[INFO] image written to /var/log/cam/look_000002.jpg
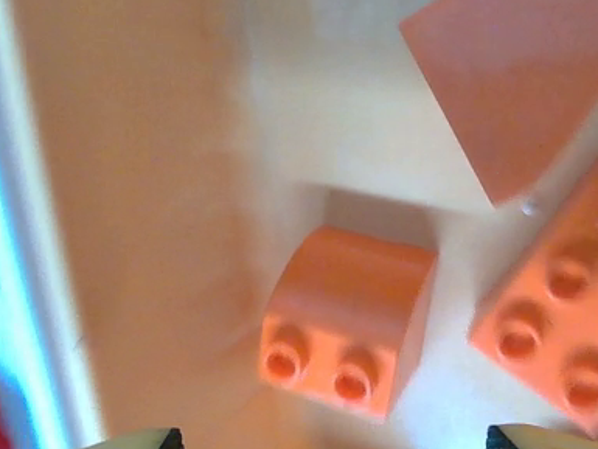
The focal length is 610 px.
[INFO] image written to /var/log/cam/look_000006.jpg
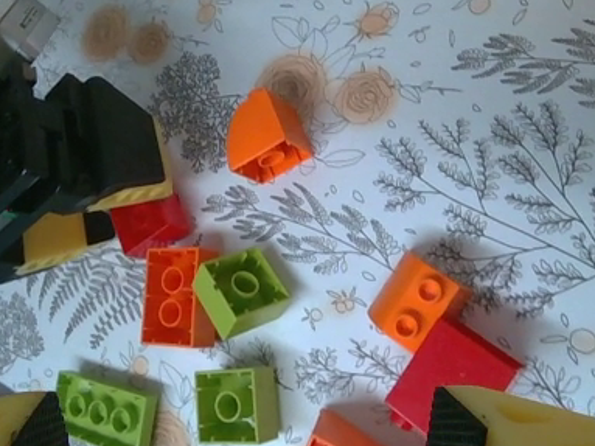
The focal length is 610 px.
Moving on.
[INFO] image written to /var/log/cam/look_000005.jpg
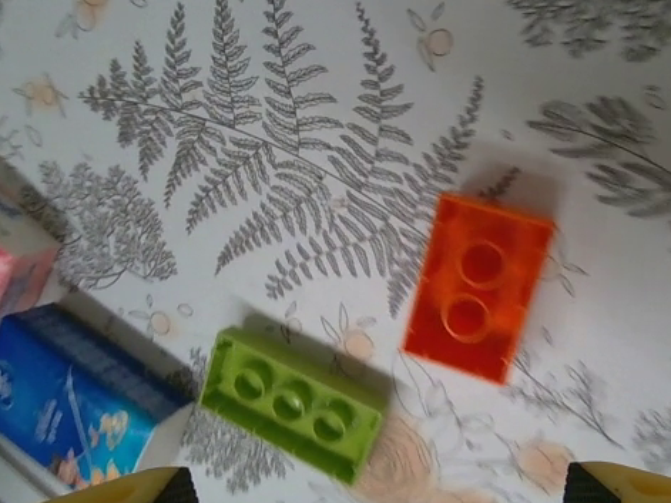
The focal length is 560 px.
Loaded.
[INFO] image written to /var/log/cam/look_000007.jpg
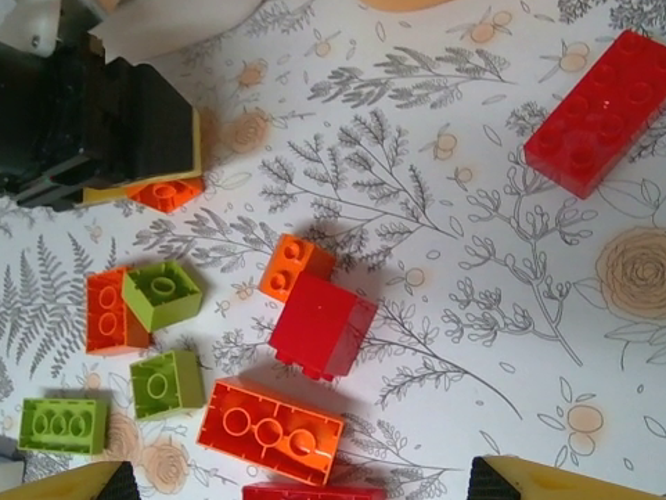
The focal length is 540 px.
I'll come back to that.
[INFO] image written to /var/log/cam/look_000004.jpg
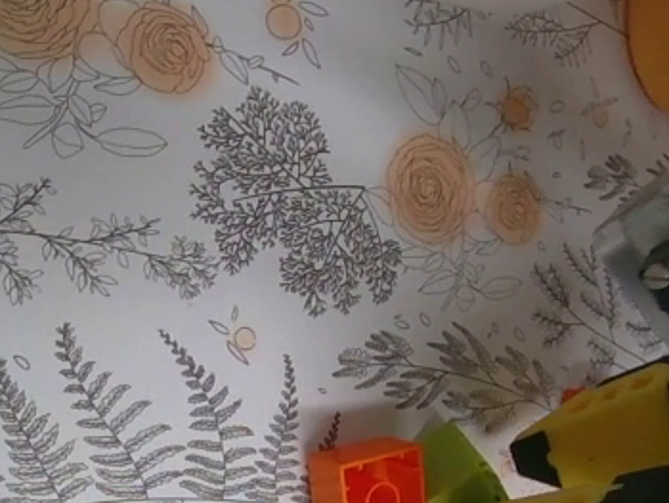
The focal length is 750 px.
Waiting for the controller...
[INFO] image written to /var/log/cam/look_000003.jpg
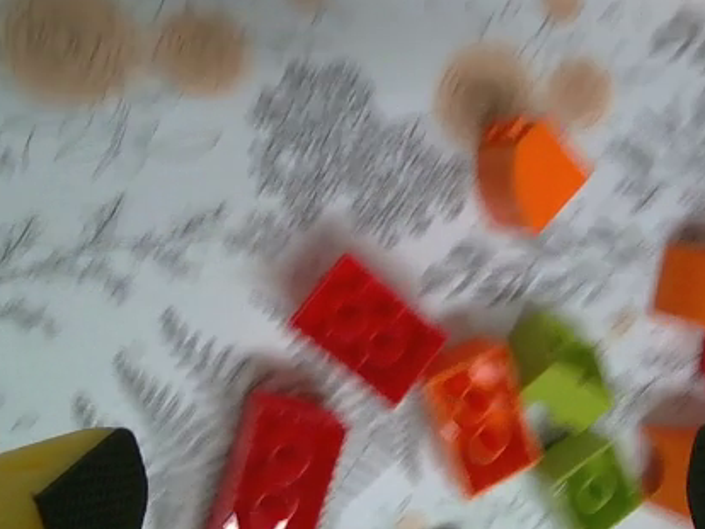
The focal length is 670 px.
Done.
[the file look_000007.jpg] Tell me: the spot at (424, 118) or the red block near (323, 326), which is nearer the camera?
The red block near (323, 326)

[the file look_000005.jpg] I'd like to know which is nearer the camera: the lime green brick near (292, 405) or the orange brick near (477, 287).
The orange brick

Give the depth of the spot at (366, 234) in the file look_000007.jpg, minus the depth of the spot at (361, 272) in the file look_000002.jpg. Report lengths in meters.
0.141m

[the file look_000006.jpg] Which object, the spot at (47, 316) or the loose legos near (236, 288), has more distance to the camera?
The spot at (47, 316)

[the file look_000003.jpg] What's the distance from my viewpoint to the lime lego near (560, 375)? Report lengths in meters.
0.229m

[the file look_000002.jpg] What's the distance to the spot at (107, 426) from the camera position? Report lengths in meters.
0.113m

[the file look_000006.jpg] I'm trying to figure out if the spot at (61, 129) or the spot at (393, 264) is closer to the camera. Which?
The spot at (61, 129)

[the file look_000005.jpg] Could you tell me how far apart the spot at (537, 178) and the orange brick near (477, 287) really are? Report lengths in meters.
0.038m

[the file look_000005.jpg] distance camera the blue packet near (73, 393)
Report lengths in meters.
0.206m

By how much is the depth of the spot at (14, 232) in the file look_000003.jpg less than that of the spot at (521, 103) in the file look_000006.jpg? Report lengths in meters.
0.048m

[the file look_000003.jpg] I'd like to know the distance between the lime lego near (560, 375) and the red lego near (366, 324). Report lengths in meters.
0.071m

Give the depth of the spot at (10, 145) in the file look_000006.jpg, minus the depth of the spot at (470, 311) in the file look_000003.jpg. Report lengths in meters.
-0.035m

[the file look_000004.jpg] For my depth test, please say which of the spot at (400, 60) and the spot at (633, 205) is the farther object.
The spot at (400, 60)

